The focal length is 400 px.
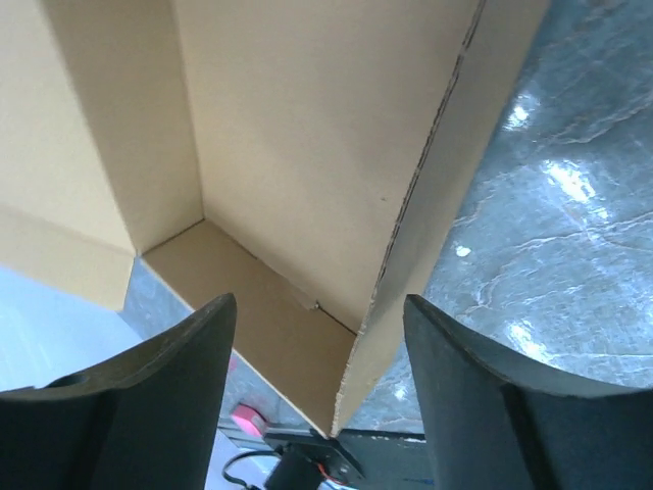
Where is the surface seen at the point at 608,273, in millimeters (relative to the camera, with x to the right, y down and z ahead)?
(120, 11, 167)

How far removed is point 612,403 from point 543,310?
173 mm

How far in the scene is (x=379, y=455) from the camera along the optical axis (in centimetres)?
41.1

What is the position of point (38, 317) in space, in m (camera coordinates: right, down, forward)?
(-0.481, 0.121, 0.663)

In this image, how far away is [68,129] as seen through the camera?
0.198 meters

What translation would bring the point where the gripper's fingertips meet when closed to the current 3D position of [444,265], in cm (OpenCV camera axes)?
(6.6, -1.0, 6.5)

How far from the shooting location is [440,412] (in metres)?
0.103

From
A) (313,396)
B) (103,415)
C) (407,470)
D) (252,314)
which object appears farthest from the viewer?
(407,470)

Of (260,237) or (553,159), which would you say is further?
(260,237)

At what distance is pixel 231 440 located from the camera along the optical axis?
2.531ft

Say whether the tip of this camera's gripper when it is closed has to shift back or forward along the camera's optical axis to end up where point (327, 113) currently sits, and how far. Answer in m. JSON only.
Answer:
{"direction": "forward", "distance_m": 0.044}

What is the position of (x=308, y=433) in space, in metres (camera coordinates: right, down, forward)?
(-0.020, 0.235, 0.499)

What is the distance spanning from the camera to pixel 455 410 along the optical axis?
9.1 cm

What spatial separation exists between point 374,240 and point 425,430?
0.395 feet

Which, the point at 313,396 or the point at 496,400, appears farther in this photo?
the point at 313,396

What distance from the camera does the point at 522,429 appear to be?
0.061 metres

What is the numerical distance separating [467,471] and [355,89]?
150 mm

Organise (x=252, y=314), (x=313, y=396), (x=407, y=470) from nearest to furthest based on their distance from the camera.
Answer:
(x=313, y=396) → (x=252, y=314) → (x=407, y=470)

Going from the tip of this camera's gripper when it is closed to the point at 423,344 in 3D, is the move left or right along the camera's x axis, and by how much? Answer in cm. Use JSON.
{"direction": "right", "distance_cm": 3.2}

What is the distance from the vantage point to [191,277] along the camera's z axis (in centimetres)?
28.3

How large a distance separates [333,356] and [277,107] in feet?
0.513

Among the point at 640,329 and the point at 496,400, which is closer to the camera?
the point at 496,400

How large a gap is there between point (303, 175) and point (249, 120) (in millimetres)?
43

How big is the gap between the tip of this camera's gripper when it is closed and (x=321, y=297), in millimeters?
137

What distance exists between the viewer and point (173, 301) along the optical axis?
47.7 cm

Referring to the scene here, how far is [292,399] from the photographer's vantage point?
0.235m

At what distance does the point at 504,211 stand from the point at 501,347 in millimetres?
99
